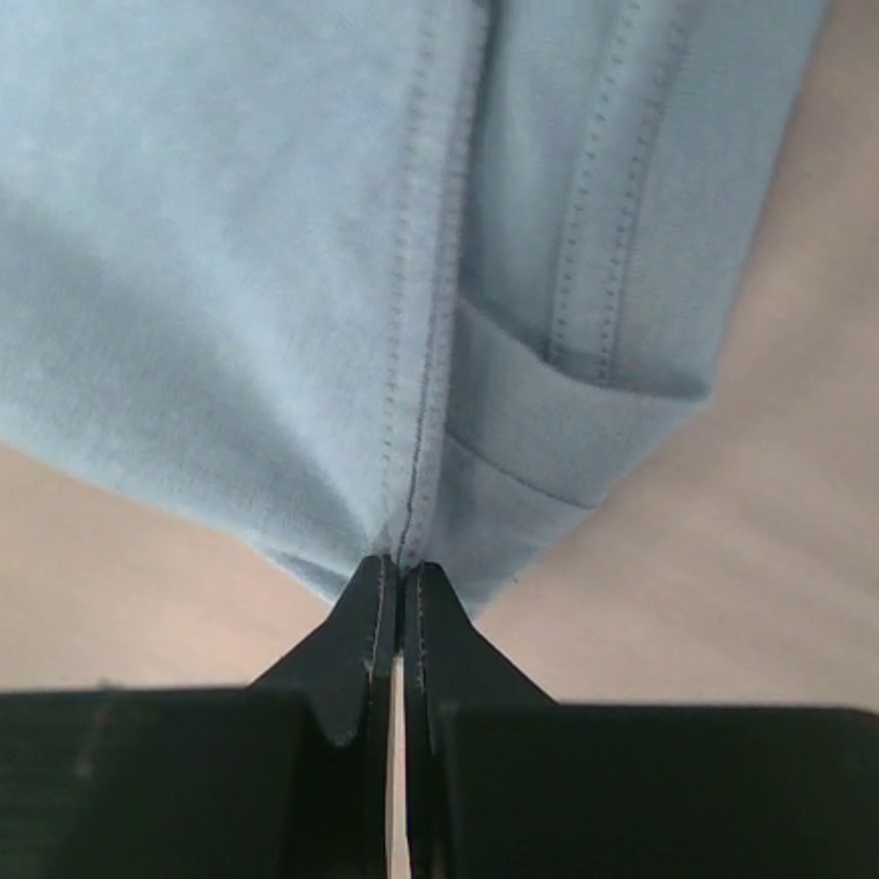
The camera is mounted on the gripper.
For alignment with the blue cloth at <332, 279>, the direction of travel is left.
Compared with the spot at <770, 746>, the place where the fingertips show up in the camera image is higher.
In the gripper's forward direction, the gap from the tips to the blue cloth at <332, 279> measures 3.4 cm.
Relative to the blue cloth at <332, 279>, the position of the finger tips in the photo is lower.
